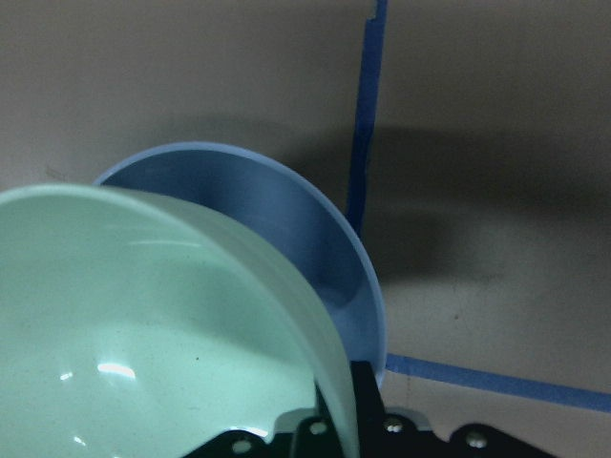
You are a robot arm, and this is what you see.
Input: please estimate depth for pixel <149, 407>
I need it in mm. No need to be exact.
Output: About 181 mm
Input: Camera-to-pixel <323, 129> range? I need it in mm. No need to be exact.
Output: About 234 mm
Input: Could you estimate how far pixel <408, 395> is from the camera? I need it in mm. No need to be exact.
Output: About 241 mm
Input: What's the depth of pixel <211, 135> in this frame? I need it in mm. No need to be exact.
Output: About 247 mm
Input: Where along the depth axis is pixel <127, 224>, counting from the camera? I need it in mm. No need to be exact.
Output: About 157 mm
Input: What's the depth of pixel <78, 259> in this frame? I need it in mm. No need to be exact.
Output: About 161 mm
